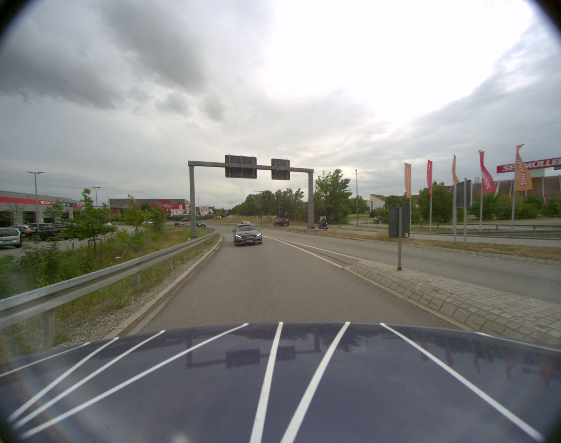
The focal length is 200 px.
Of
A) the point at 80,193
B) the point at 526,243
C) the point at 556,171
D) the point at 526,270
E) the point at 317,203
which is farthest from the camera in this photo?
the point at 317,203

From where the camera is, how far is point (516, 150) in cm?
1756

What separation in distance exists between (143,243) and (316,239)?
20.1 metres

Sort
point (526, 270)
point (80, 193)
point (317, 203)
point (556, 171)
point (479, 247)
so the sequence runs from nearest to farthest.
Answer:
point (526, 270)
point (556, 171)
point (479, 247)
point (80, 193)
point (317, 203)

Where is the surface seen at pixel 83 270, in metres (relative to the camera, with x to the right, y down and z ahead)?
(-13.29, 3.17, 13.23)

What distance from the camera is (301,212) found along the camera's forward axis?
49.1 metres

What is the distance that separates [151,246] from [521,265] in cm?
3095

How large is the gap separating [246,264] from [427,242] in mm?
9636

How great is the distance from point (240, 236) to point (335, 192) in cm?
2738

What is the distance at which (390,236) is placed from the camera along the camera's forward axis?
449 centimetres

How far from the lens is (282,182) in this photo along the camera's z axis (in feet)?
68.9

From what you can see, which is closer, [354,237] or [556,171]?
[556,171]

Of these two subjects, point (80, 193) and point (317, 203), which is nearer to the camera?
point (80, 193)

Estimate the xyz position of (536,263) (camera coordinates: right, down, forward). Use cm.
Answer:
(752, 117, 582)

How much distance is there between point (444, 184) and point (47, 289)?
55414mm

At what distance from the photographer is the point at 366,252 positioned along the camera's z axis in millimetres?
9183

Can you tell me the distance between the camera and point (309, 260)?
8.09m

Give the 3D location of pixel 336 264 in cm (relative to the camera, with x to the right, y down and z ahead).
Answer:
(198, 146, 712)

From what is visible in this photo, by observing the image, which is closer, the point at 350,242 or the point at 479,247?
the point at 479,247

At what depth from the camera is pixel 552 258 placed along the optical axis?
631 cm

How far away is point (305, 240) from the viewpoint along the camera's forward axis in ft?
49.6

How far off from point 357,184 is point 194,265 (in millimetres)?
26112

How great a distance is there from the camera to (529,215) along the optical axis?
178ft
